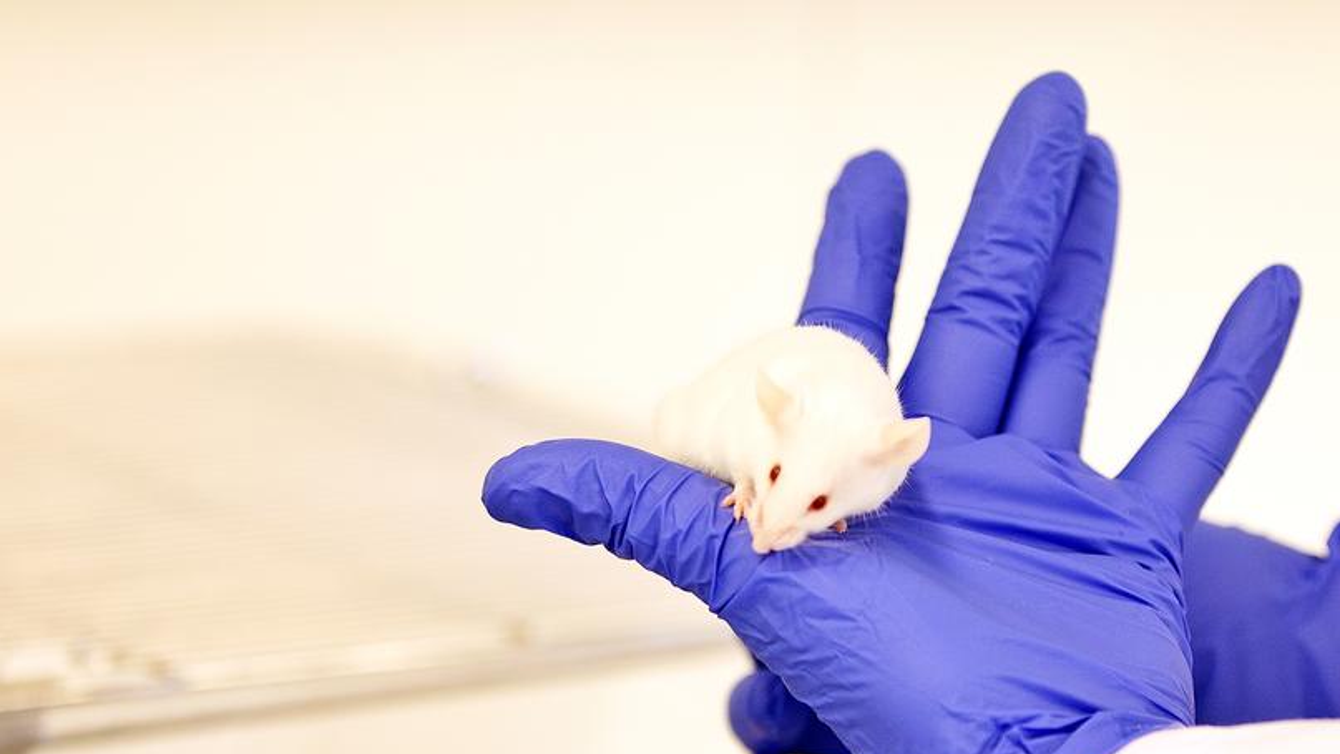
1. What distance is the spot at (782, 608) from the camera at? Reply in plain English.
The spot at (782, 608) appears at a camera distance of 64.3 centimetres.
2. Is the distance from the camera to the spot at (1134, 98) smaller than the distance from the camera to the spot at (905, 518)?
No.
3. What's the z-distance of the white mouse from the camera? Reply in plain English.
The camera is separated from the white mouse by 62.2 centimetres.
4. Work out how far the blue latex glove at (970, 537) is from the camera's viewpoint. Reply in plain English.
The camera sees the blue latex glove at (970, 537) at a depth of 66.4 centimetres.
5. what depth is the spot at (552, 470) at
Reply in plain English.
The camera sees the spot at (552, 470) at a depth of 66.9 centimetres.
